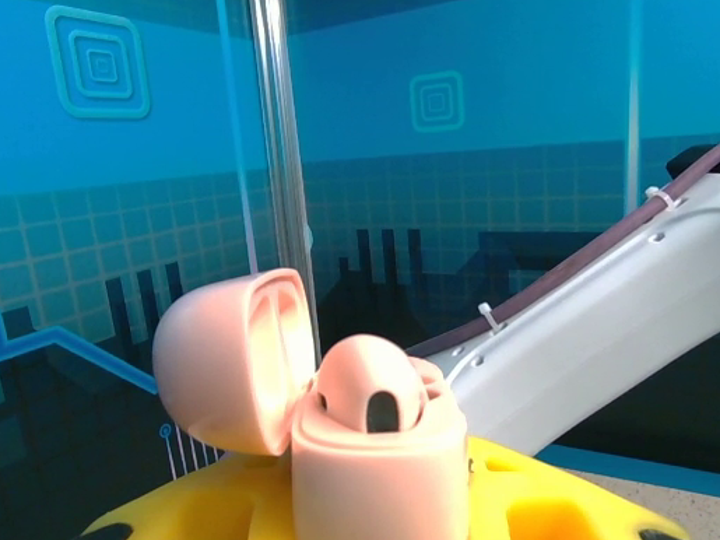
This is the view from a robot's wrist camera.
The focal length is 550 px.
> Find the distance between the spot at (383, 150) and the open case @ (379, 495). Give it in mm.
About 761 millimetres
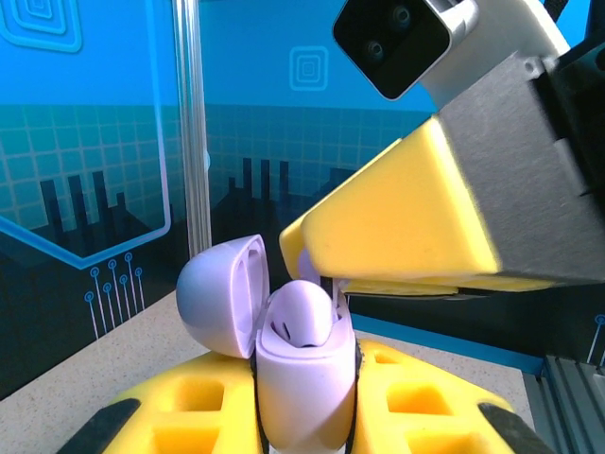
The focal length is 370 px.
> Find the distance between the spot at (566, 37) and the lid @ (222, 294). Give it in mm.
About 658 millimetres
